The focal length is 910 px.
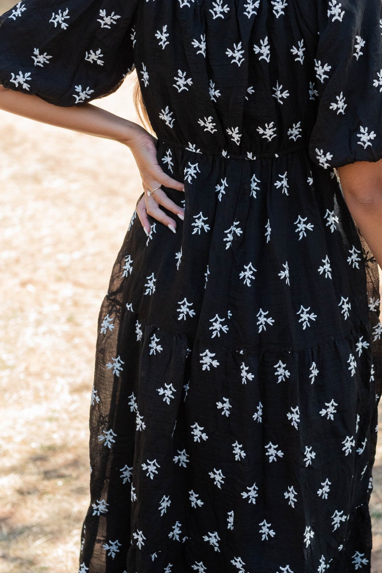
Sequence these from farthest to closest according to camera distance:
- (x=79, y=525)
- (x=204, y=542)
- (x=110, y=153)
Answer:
(x=110, y=153)
(x=79, y=525)
(x=204, y=542)

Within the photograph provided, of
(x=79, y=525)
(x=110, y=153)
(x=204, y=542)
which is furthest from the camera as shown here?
(x=110, y=153)

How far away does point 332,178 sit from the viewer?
1.57 metres

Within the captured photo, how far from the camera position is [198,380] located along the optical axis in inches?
62.3

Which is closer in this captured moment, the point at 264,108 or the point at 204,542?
the point at 264,108

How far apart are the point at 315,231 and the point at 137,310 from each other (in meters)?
0.36

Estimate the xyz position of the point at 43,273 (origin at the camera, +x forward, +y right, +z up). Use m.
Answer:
(4.68, -0.75, 0.07)

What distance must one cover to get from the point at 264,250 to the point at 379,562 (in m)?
1.61

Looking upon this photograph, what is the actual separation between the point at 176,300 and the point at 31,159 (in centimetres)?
483

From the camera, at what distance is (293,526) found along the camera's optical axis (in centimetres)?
159

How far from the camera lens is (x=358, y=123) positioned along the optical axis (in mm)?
1403

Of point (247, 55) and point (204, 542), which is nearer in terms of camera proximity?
point (247, 55)

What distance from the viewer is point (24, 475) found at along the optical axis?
10.6 ft

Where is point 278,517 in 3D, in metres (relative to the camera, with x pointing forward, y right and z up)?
(1.60, 0.15, -0.40)

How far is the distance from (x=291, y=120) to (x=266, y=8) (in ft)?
0.62

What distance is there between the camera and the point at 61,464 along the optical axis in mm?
3272

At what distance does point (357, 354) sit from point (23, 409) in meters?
2.20

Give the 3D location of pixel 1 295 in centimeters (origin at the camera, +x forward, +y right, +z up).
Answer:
(445, -91, -4)

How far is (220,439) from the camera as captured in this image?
160cm

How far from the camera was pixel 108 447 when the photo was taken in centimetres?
179

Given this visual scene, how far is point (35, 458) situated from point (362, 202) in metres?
2.14

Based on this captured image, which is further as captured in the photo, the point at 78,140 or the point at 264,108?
the point at 78,140

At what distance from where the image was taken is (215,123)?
1.49 m
